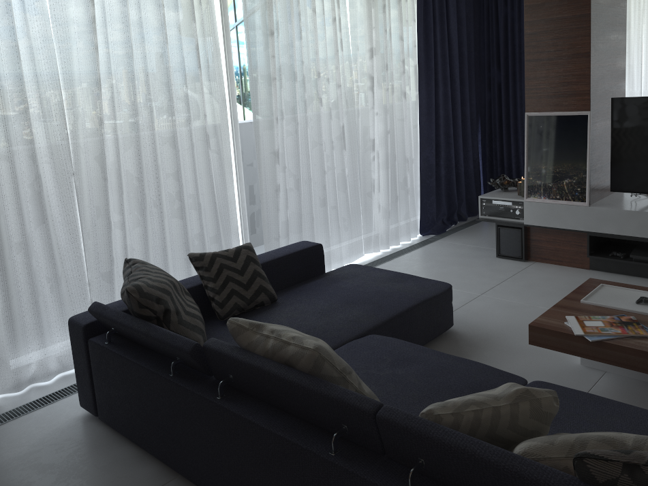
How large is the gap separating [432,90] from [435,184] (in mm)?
921

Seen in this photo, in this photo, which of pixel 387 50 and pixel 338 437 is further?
pixel 387 50

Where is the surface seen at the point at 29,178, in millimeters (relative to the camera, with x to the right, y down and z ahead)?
(-1562, -342, 3194)

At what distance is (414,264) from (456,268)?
1.19ft

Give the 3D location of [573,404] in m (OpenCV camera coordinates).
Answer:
(0.91, 0.59, 2.25)

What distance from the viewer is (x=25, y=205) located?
3228mm

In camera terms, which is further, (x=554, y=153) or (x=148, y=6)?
(x=554, y=153)

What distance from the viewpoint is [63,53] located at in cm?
321

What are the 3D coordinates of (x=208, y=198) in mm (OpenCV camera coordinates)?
(-778, -301, 4044)

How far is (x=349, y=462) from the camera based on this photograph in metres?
1.80

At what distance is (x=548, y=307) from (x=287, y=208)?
1940 millimetres

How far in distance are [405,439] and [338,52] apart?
3.58 metres

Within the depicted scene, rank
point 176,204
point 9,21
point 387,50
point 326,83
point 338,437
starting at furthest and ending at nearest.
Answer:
point 387,50, point 326,83, point 176,204, point 9,21, point 338,437

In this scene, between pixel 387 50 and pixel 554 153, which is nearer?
pixel 554 153

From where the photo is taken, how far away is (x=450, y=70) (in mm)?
5903

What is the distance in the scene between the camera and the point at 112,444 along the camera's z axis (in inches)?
110

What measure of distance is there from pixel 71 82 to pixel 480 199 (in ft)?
10.9

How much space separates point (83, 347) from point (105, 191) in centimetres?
98

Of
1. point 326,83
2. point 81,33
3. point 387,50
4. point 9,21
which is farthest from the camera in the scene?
point 387,50

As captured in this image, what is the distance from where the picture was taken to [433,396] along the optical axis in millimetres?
2364

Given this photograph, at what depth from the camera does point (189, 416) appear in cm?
234

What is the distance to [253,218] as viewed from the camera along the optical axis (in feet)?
15.0

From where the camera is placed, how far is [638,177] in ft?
14.2
